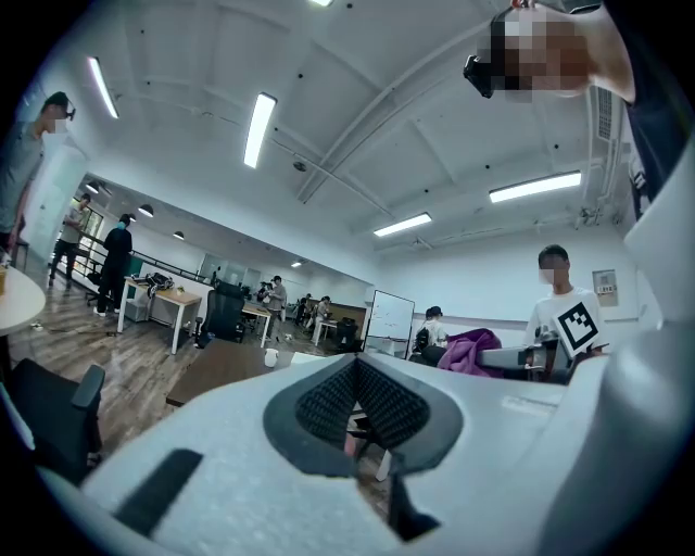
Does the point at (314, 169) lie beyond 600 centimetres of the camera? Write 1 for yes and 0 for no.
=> 0
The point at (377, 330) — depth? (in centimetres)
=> The point at (377, 330) sits about 312.1 centimetres away.
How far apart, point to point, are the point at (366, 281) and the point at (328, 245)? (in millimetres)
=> Around 1479 millimetres.
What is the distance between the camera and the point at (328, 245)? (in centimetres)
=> Somewhere near 398.7 centimetres.
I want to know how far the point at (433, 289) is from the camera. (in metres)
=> The depth is 3.472 metres.
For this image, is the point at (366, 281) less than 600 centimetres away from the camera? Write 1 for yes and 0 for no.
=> 1
